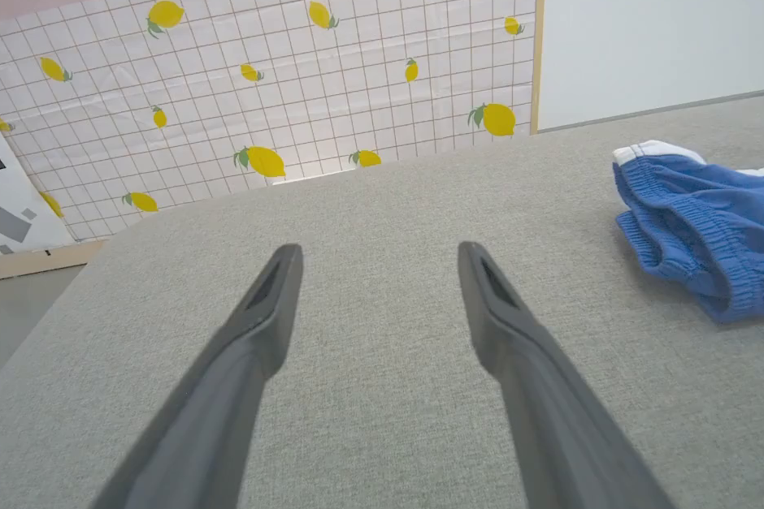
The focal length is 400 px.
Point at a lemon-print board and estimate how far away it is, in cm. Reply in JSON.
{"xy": [211, 84], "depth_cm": 89.3}
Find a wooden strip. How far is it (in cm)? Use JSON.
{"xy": [23, 263], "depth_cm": 112.1}
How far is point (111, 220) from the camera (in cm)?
105.8
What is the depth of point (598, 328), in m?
0.23
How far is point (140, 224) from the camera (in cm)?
50.7
